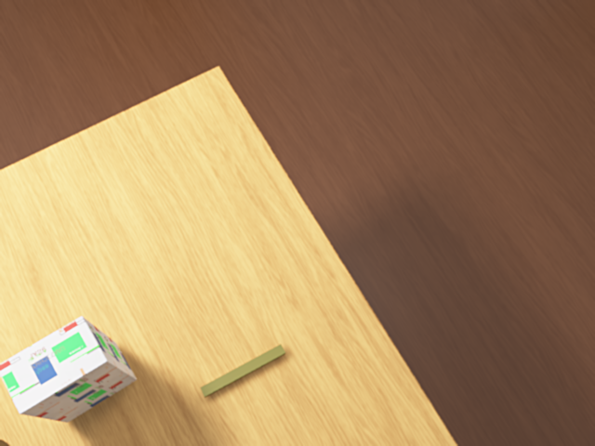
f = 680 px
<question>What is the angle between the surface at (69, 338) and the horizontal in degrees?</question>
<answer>0</answer>
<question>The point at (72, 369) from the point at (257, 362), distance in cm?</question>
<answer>26.1</answer>
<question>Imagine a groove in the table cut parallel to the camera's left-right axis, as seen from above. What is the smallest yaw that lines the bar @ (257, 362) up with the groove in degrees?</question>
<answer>29</answer>
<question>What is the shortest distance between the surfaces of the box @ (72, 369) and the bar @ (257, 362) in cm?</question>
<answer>8.5</answer>
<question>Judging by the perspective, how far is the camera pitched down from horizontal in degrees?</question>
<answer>71</answer>
